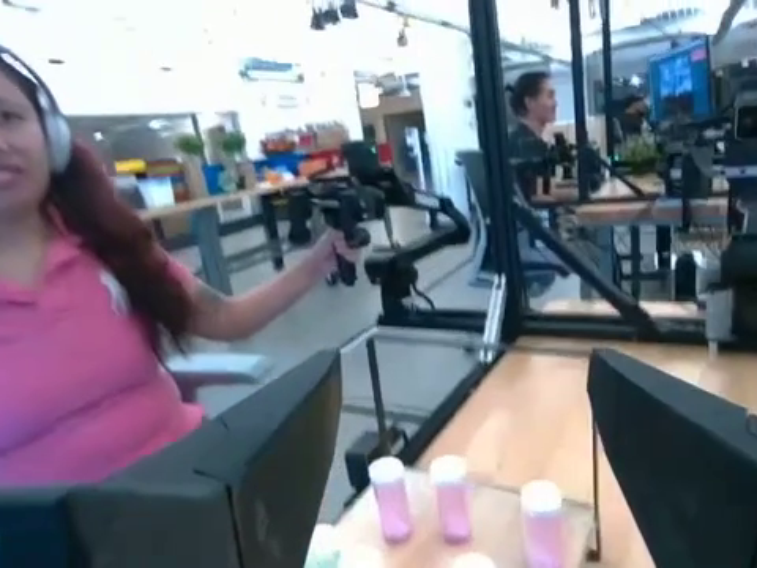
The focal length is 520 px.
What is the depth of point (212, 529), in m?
0.053
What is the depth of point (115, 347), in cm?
66.7
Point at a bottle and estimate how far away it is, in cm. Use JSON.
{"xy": [448, 467], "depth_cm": 39.1}
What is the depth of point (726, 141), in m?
0.587
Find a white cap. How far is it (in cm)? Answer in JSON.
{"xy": [540, 494], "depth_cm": 35.2}
